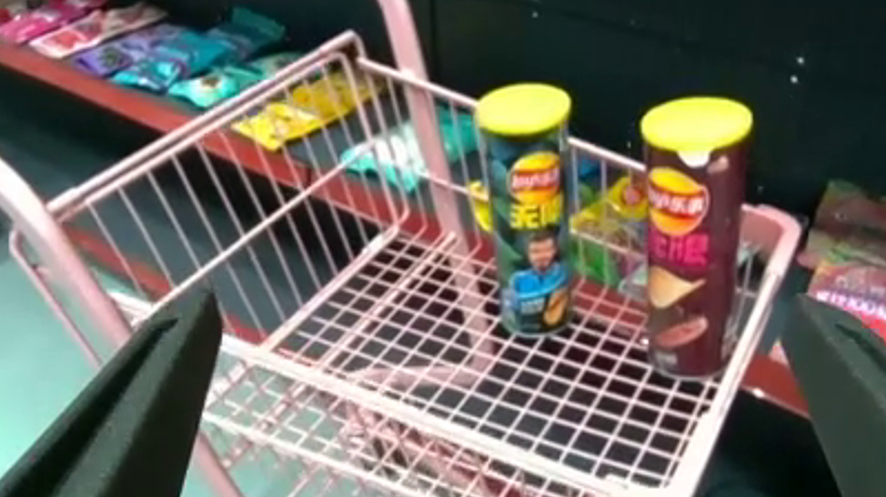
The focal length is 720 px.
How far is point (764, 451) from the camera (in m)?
1.103
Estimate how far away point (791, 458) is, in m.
1.080
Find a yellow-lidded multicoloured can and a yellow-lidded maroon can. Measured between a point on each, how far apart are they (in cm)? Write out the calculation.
Yellow-lidded multicoloured can: at (525, 112), depth ≈ 53.0 cm
Yellow-lidded maroon can: at (698, 127), depth ≈ 46.2 cm
Offset across the image ≈ 11.0 cm
Depth offset = 53.0 - 46.2 = 6.8 cm
Straight-line distance = sqrt(offset across the image^2 + depth offset^2) = sqrt(11.0^2 + 6.8^2) = 12.9 cm
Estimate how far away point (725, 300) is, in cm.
53.2
